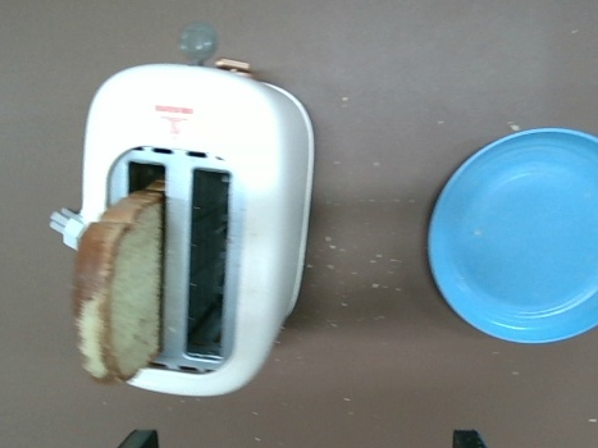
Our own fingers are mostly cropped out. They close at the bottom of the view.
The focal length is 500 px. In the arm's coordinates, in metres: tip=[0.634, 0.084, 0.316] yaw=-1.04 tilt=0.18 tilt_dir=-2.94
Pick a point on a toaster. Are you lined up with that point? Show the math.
Toaster: pixel (227, 138)
Spot straight below the gripper: (347, 230)
Offset right in the image ≈ -0.066 m
Offset up in the image ≈ 0.093 m
Image right, in the arm's axes = (cos(yaw), sin(yaw)) = (cos(-1.04), sin(-1.04)) = (0.506, -0.862)
Image up, in the arm's axes = (-sin(yaw), cos(yaw)) = (0.862, 0.506)
Move = offset right * image right + offset up * image up = -0.066 * (0.506, -0.862) + 0.093 * (0.862, 0.506) = (0.047, 0.104) m
New position = tip + move = (0.634, 0.084) + (0.047, 0.104) = (0.681, 0.188) m
Distance to move = sqrt(0.047^2 + 0.104^2) = 0.114 m
Lined up (within 0.02 m)? 0.114 >= 0.02, so no
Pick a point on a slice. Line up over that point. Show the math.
Slice: pixel (119, 260)
Spot straight below the gripper: (347, 230)
Offset right in the image ≈ -0.112 m
Offset up in the image ≈ 0.032 m, after correcting for the viewing angle (in raw pixels, the point is below the landing spot)
Image right, in the arm's axes = (cos(yaw), sin(yaw)) = (cos(-1.04), sin(-1.04)) = (0.506, -0.862)
Image up, in the arm's axes = (-sin(yaw), cos(yaw)) = (0.862, 0.506)
Move = offset right * image right + offset up * image up = -0.112 * (0.506, -0.862) + 0.032 * (0.862, 0.506) = (-0.029, 0.113) m
New position = tip + move = (0.634, 0.084) + (-0.029, 0.113) = (0.605, 0.197) m
Distance to move = sqrt((-0.029)^2 + 0.113^2) = 0.117 m
Lined up already (within 0.02 m)? 0.117 >= 0.02, so no
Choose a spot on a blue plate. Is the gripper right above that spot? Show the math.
Blue plate: pixel (543, 231)
Spot straight below the gripper: (347, 230)
Offset right in the image ≈ 0.182 m
Offset up in the image ≈ 0.000 m
Image right, in the arm's axes = (cos(yaw), sin(yaw)) = (cos(-1.04), sin(-1.04)) = (0.506, -0.862)
Image up, in the arm's axes = (-sin(yaw), cos(yaw)) = (0.862, 0.506)
Move = offset right * image right + offset up * image up = 0.182 * (0.506, -0.862) + 0.000 * (0.862, 0.506) = (0.092, -0.157) m
New position = tip + move = (0.634, 0.084) + (0.092, -0.157) = (0.726, -0.073) m
Distance to move = sqrt(0.092^2 + (-0.157)^2) = 0.182 m
Lined up (within 0.02 m)? 0.182 >= 0.02, so no
